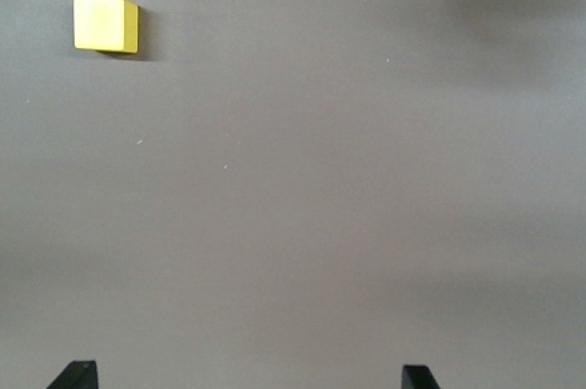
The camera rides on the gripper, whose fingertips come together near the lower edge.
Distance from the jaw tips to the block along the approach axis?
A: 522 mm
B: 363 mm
B: 363 mm
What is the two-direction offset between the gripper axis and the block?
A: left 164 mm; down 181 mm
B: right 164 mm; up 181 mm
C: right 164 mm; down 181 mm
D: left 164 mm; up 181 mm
D: left 164 mm; up 181 mm
